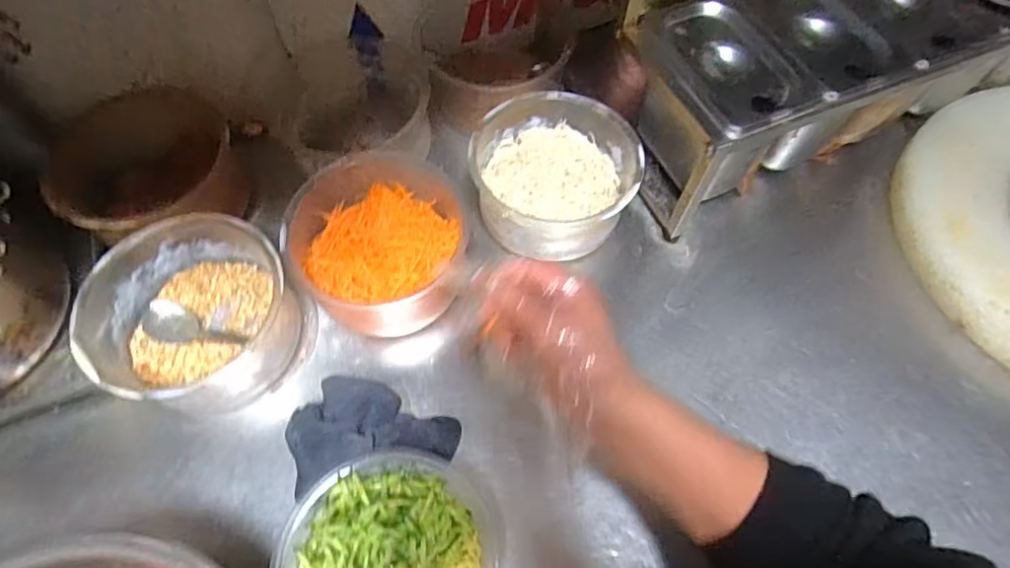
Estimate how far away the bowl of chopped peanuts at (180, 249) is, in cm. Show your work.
Endpoints: (68, 321), (315, 321)
Real size ~ 23.3 cm
Size in pixels = 315 - 68 = 247 px
Focal length ~ 560 px
Distance = focal length * real size / size in pixels = 560 * 23.3 / 247 = 52.8 cm
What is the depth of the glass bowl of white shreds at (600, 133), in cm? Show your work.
Endpoints: (468, 166), (645, 166)
Real size ~ 19.4 cm
Size in pixels = 645 - 468 = 177 px
Distance = focal length * real size / size in pixels = 560 * 19.4 / 177 = 61.4 cm
